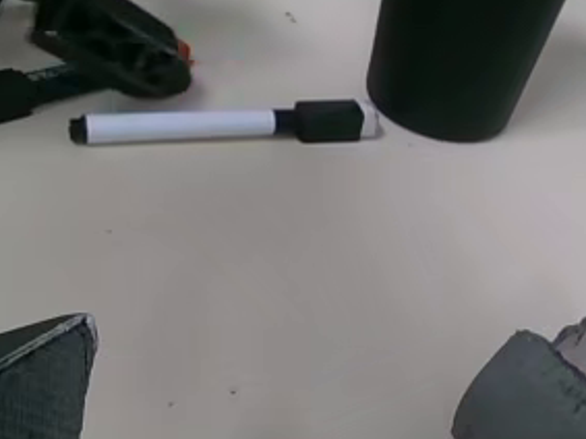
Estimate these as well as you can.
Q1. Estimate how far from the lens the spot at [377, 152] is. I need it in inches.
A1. 11.9 inches

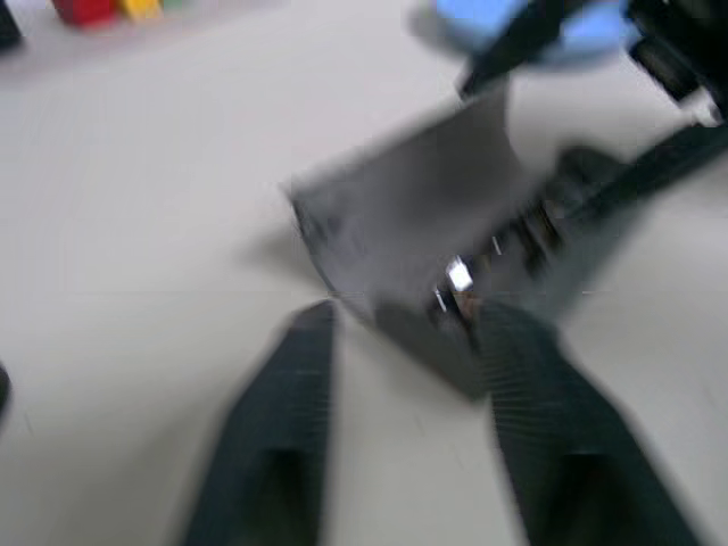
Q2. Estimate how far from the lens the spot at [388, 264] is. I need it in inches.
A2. 8.2 inches

